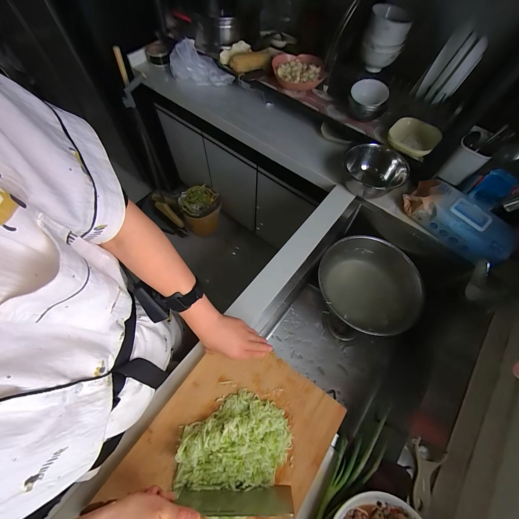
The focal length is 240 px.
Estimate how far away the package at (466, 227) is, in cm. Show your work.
Edges: (414, 190), (509, 256)
Physical span ≈ 32.4 cm
Apparent span = √((509 - 414)² + (256 - 190)²) = 116 px
Distance = focal length · physical span / apparent span = 240 · 32.4 / 116 = 67.0 cm
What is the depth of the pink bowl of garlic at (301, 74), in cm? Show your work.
Edges: (273, 72), (325, 72)
Physical span ≈ 18.4 cm
Apparent span = 325 - 273 = 52 px
Distance = focal length · physical span / apparent span = 240 · 18.4 / 52 = 84.9 cm
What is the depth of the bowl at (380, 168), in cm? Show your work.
Edges: (343, 171), (409, 171)
Physical span ≈ 20.7 cm
Apparent span = 409 - 343 = 66 px
Distance = focal length · physical span / apparent span = 240 · 20.7 / 66 = 75.3 cm
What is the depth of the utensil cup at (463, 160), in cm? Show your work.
Edges: (488, 131), (450, 184)
Physical span ≈ 18.7 cm
Apparent span = √((488 - 450)² + (184 - 131)²) = 65 px
Distance = focal length · physical span / apparent span = 240 · 18.7 / 65 = 69.0 cm
